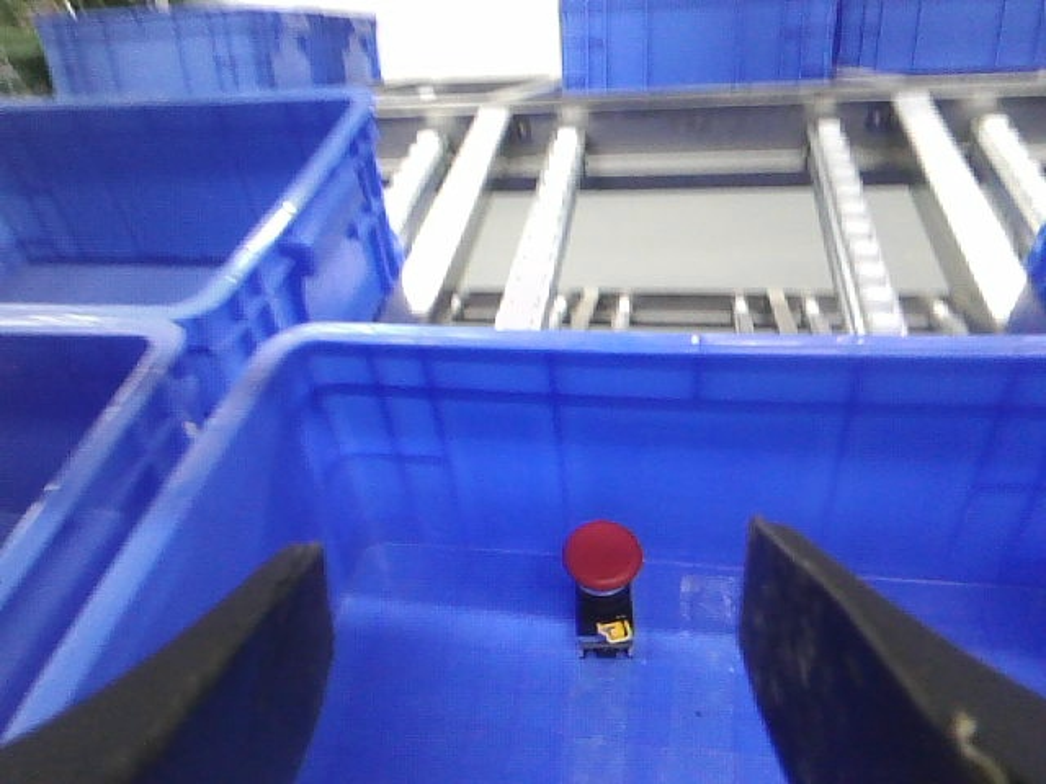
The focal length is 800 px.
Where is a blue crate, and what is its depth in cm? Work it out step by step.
Position in the image: (623, 44)
Edge pixels: (563, 44), (832, 44)
Apparent size = 832 - 563 = 269 px
Actual size ≈ 39.1 cm
Depth = focal length × actual size / apparent size = 800 × 39.1 / 269 = 116.3 cm
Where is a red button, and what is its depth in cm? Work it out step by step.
Position in the image: (600, 551)
Edge pixels: (576, 529), (628, 581)
Apparent size = √((628 - 576)² + (581 - 529)²) = 74 px
Actual size ≈ 3.5 cm
Depth = focal length × actual size / apparent size = 800 × 3.5 / 74 = 37.8 cm
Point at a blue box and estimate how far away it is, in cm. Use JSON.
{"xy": [906, 36], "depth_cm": 136.5}
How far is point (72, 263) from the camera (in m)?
0.813
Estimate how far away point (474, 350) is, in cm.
38.3
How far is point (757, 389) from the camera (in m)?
0.367
